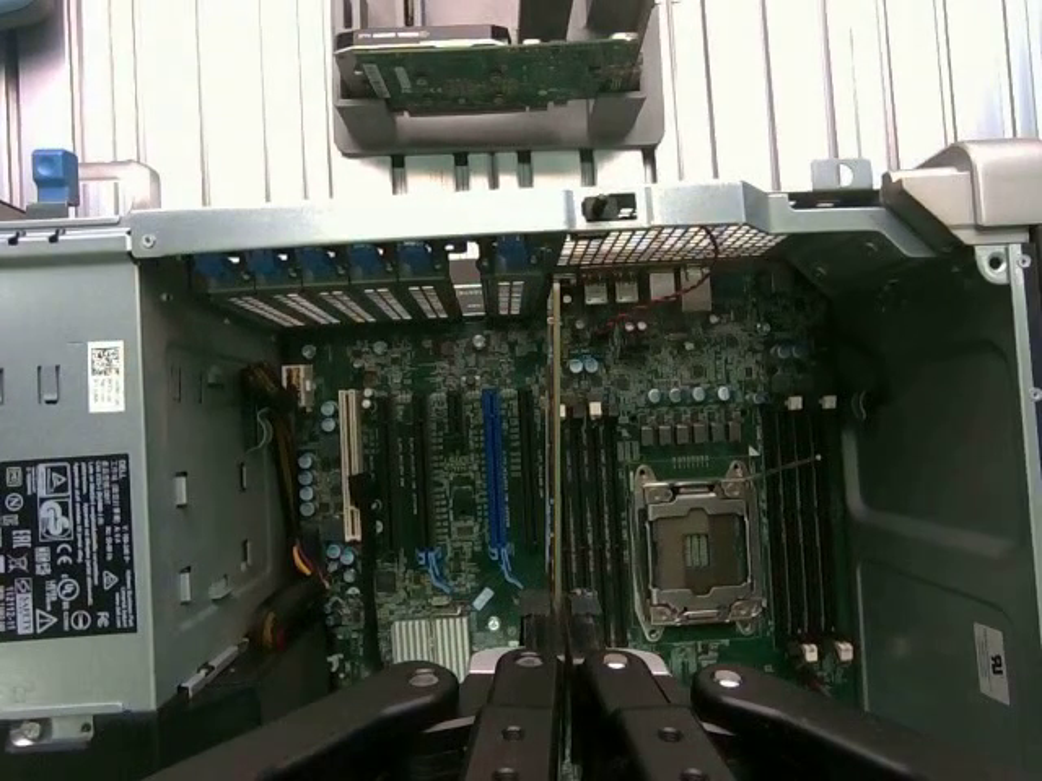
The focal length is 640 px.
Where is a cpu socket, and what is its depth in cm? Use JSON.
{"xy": [696, 576], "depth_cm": 37.5}
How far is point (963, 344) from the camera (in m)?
0.280
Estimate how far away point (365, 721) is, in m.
0.084
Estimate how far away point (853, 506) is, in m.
0.377
